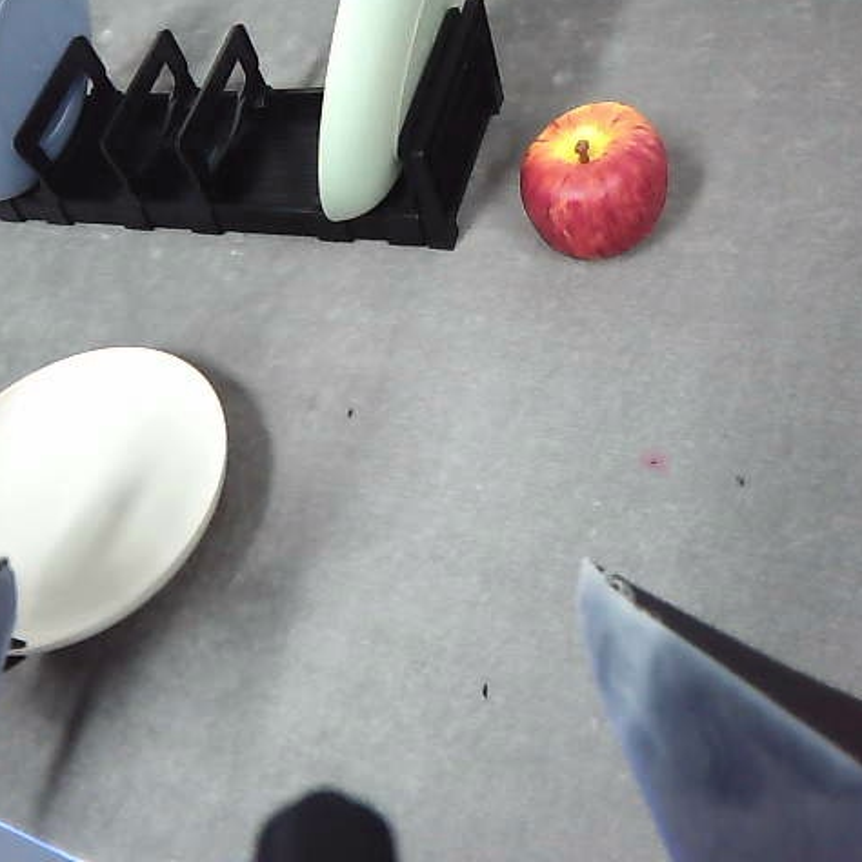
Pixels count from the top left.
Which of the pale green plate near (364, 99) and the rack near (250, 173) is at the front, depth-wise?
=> pale green plate
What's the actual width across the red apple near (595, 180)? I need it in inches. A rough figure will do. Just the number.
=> 3
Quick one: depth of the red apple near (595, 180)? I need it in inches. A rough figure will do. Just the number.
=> 16
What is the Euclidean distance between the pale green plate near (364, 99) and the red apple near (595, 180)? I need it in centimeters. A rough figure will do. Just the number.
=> 12
